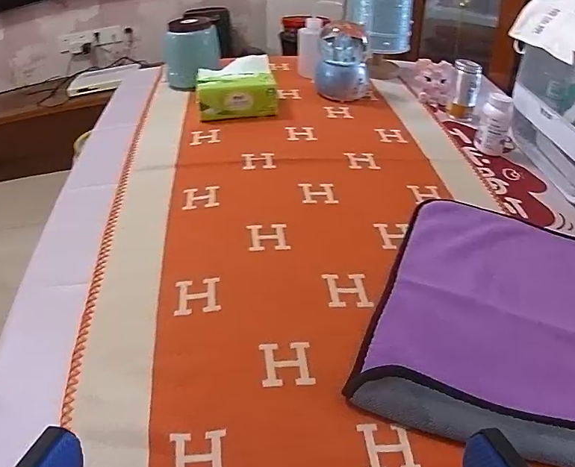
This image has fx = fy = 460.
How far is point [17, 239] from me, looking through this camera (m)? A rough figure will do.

1.7 m.

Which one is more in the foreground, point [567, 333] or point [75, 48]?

I'd say point [567, 333].

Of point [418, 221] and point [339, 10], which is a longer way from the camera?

I think point [339, 10].

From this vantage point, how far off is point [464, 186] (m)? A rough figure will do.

It's roughly 0.6 m from the lens.

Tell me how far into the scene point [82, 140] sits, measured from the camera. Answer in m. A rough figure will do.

Estimated at 1.7 m.

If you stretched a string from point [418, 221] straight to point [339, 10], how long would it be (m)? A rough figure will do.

They're about 1.9 m apart.

